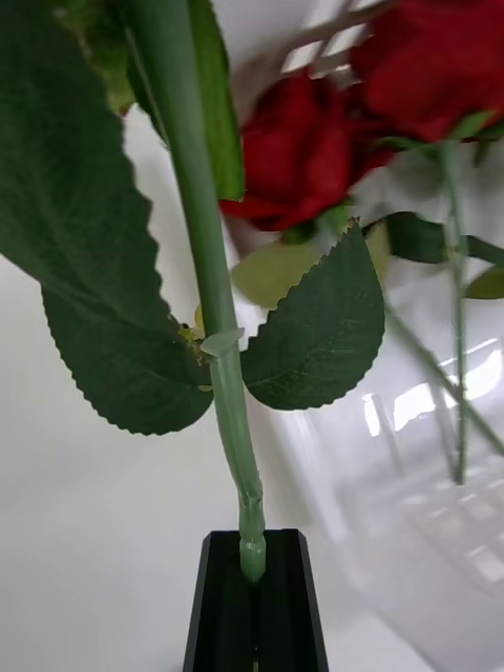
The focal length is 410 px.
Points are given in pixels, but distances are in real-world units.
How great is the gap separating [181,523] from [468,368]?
238mm

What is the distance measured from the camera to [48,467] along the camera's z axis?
0.27 metres

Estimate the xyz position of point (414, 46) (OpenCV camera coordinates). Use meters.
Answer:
(0.072, -0.124, 0.174)

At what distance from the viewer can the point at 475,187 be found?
0.27m

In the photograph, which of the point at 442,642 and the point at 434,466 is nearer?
the point at 434,466

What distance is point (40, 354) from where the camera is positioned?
255 millimetres

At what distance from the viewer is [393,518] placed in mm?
319

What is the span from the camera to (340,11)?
0.18 metres

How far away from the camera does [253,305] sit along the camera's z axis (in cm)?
23.4

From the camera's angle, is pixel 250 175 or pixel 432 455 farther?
pixel 432 455

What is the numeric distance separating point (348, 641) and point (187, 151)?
414 millimetres

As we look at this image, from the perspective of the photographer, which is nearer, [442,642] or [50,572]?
[50,572]

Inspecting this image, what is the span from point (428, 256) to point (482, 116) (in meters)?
0.08

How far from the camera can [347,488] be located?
0.31 m

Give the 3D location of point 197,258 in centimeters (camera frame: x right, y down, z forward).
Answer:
(-0.9, -1.5, 7.8)

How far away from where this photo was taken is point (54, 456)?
27.0cm

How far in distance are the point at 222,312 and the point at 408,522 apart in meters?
0.31

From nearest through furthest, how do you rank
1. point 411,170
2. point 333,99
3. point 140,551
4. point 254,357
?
point 254,357 < point 333,99 < point 411,170 < point 140,551

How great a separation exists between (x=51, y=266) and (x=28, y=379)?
21.5 centimetres

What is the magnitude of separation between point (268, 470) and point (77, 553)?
146 mm

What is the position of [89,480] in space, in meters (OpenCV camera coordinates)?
(-0.106, 0.097, 0.278)

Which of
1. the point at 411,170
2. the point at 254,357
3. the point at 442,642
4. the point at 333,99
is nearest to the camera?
the point at 254,357

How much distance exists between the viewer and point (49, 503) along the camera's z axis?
0.906 ft
